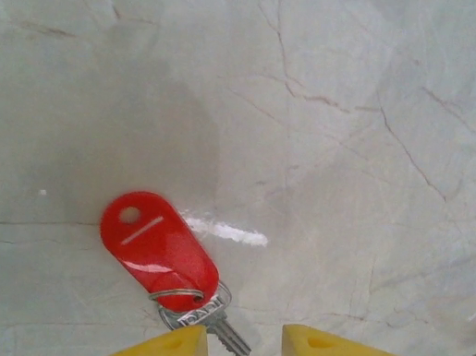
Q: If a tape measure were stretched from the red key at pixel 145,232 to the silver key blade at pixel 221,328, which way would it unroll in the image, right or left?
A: right
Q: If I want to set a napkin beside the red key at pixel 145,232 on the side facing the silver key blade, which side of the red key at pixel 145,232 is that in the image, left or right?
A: right
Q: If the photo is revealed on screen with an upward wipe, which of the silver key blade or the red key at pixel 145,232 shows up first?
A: the silver key blade
